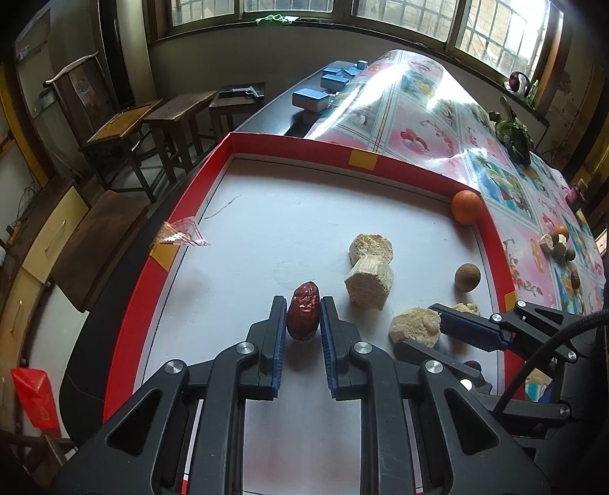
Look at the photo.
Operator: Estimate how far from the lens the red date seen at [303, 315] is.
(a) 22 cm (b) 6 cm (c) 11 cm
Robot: (c) 11 cm
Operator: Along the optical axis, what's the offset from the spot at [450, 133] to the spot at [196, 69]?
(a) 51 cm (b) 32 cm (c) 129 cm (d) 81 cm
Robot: (d) 81 cm
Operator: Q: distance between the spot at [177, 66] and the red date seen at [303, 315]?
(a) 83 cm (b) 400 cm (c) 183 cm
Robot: (c) 183 cm
